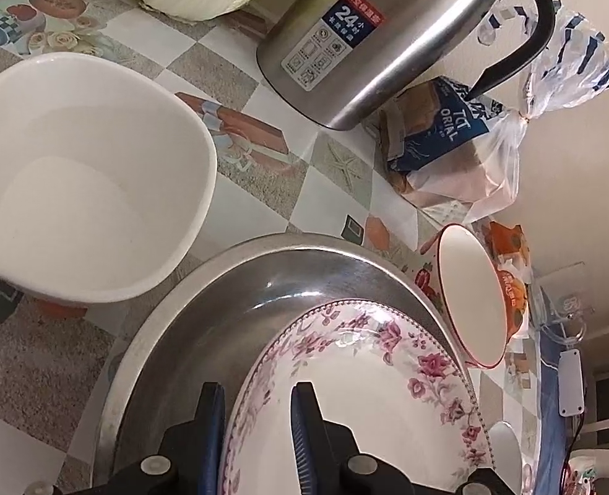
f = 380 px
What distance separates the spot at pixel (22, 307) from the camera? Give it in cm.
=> 13
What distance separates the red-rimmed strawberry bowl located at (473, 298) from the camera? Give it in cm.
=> 29
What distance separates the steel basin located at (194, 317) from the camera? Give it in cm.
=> 13
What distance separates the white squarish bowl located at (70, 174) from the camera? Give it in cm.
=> 17
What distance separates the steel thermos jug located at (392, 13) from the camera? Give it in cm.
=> 24
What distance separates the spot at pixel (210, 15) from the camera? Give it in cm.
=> 27
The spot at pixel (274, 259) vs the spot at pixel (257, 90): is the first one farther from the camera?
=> No.
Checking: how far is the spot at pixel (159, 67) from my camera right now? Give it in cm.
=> 24
